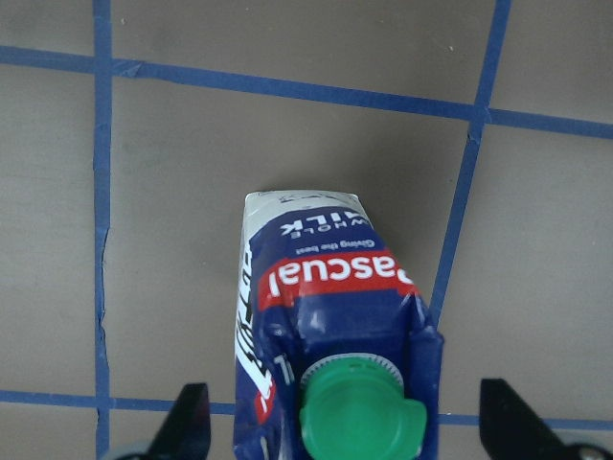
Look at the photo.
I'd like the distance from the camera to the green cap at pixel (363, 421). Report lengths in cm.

Around 12.1 cm

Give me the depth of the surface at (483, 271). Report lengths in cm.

Around 32.6 cm

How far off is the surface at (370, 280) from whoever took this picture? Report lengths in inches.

Around 5.4 in

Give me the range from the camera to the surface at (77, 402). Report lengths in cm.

Around 33.2 cm

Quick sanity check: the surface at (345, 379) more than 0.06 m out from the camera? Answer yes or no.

Yes

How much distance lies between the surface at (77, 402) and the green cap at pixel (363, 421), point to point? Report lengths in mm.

Around 293 mm

